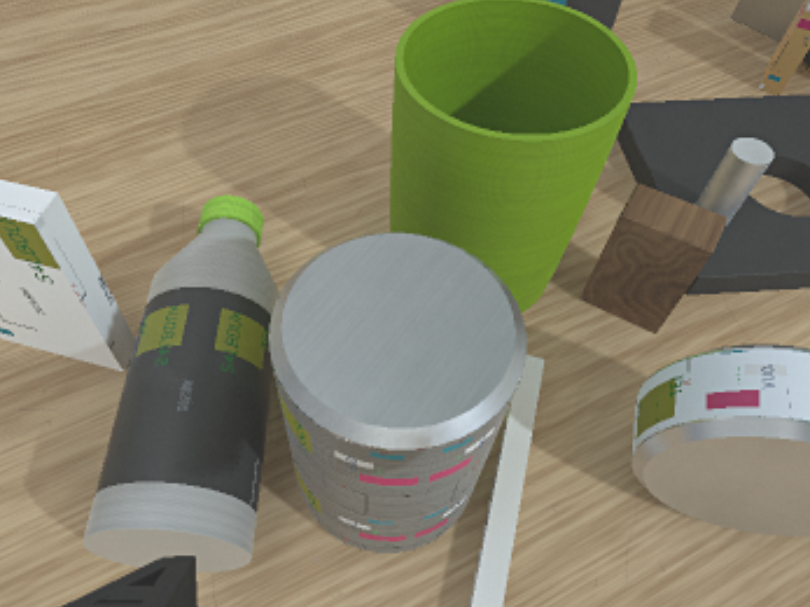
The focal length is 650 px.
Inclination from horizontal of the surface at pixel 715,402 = 44 deg
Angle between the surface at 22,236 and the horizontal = 90 deg
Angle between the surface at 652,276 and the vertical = 0 deg
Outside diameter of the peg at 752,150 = 2 centimeters
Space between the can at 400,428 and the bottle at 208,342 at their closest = 1 centimeter
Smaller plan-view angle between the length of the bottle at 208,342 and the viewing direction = 5 deg
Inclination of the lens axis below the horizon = 54 deg
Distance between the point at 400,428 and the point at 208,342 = 10 centimeters
